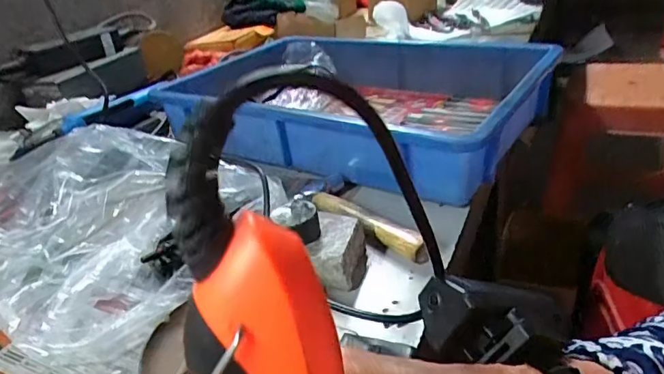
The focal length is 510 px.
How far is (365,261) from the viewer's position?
42.2 cm

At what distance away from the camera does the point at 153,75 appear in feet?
2.88

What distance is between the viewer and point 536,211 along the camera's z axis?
1.20 meters

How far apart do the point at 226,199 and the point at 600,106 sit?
91.7 cm

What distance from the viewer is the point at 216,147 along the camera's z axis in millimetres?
629

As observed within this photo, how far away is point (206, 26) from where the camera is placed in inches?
39.73

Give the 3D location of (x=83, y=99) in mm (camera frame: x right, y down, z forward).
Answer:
(-321, -113, 654)

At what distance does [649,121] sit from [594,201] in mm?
209

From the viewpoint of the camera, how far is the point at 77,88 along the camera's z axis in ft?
2.14

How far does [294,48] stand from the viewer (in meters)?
0.78

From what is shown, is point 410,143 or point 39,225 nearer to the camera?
point 410,143

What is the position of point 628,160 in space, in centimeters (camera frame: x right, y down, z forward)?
(67.5, -6.0, 115.2)

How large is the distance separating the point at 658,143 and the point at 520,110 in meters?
0.88

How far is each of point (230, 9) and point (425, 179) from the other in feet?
2.77

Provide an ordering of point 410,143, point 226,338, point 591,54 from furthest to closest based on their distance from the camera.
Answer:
1. point 591,54
2. point 410,143
3. point 226,338

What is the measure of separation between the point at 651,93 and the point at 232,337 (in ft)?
4.07

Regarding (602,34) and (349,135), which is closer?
(349,135)

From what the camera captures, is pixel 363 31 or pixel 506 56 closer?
pixel 506 56

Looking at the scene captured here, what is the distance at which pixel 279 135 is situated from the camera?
1.784ft

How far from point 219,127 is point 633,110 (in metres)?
0.93

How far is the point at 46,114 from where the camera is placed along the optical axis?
2.087 ft

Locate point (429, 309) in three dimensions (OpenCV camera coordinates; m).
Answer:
(0.046, 0.058, 0.239)

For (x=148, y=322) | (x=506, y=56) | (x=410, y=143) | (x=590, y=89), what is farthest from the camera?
(x=590, y=89)
